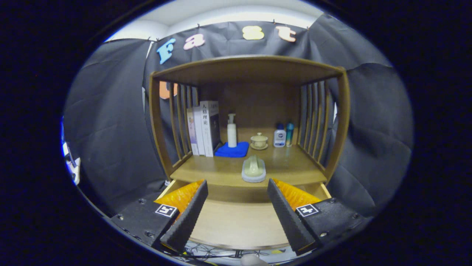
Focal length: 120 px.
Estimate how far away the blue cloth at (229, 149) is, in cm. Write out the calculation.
Physical span: about 13.8 cm
Edges: (218, 149), (247, 149)
Span in the image = 247 - 218 = 29 px
Distance = focal length * physical span / span in the image = 120 * 13.8 / 29 = 57.1 cm
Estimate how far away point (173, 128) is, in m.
0.391
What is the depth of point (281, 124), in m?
0.563
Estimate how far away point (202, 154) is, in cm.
51.6
